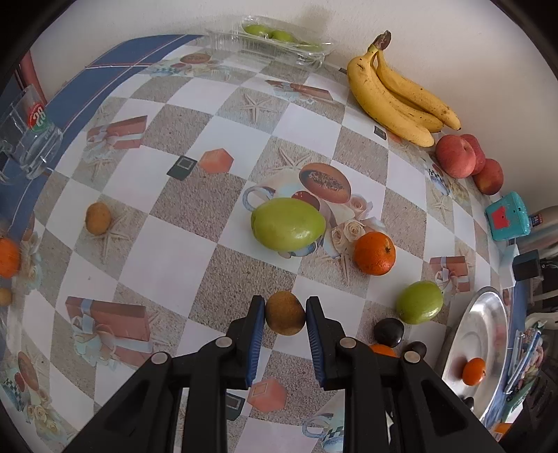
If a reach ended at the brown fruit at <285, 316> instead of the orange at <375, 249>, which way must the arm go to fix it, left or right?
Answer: right
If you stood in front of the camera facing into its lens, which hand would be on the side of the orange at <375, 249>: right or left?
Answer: left
